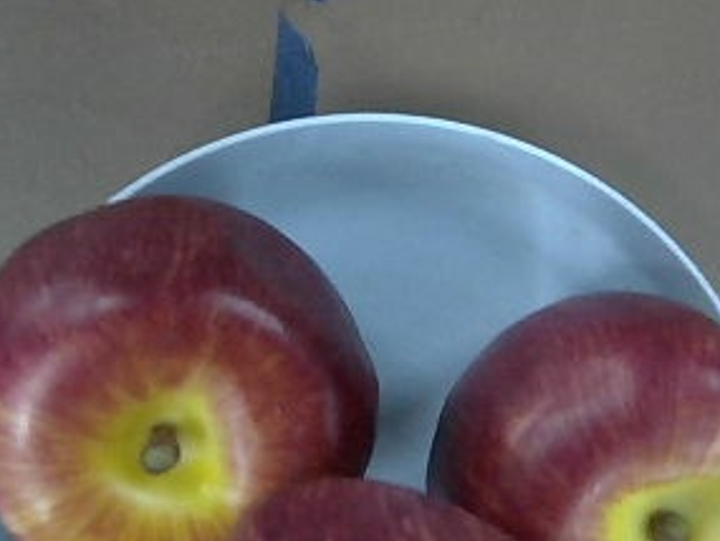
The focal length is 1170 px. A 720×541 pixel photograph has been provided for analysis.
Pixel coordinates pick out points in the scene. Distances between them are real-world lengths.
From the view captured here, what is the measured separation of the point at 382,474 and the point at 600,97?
10.0 centimetres

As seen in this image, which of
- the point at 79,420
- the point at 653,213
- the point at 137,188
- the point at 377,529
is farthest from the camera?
the point at 653,213

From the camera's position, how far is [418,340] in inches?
10.45

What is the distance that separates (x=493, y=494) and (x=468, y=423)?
0.016 metres

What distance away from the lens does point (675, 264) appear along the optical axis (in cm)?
24.6

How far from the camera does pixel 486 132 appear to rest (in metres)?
0.245

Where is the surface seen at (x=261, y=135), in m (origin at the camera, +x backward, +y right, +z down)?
(-0.243, -0.020, -0.028)

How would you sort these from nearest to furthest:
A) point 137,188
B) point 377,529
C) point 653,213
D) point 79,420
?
1. point 377,529
2. point 79,420
3. point 137,188
4. point 653,213

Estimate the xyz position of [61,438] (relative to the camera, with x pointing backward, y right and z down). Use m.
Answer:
(-0.198, -0.050, 0.028)

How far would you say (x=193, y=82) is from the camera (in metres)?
0.262

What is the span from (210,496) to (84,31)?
114mm

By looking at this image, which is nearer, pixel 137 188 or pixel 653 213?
pixel 137 188

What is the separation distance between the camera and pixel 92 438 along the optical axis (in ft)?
0.650

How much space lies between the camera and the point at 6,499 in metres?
0.203

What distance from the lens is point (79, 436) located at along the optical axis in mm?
198

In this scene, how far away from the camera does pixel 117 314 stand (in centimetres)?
19.8

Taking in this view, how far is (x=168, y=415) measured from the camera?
200mm

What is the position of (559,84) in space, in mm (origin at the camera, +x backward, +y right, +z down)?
(-263, 45, -42)

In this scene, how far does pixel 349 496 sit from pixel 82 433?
0.051 meters

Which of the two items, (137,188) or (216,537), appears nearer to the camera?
(216,537)

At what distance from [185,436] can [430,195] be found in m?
0.084

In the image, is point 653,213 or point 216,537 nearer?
point 216,537

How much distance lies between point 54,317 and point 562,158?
0.122 meters
